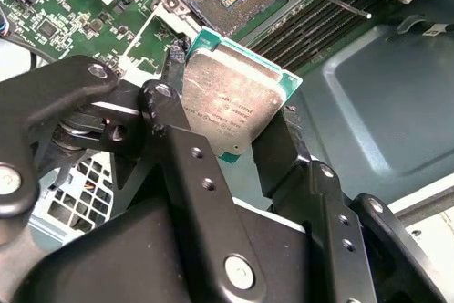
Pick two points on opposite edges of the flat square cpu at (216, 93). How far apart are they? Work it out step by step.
True size ≈ 3.9 cm
Edge pixels: (184, 75), (268, 122)
Apparent size = √((268 - 184)² + (122 - 75)²) = 96 px
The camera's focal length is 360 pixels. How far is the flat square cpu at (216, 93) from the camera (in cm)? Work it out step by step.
Depth = focal length × true size / apparent size = 360 × 3.9 / 96 = 14.6 cm
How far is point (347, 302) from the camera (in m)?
0.069
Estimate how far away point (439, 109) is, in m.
0.193
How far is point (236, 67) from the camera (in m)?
0.138
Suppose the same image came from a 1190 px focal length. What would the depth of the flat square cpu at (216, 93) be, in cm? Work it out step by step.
Depth = focal length × true size / apparent size = 1190 × 3.9 / 96 = 48.3 cm
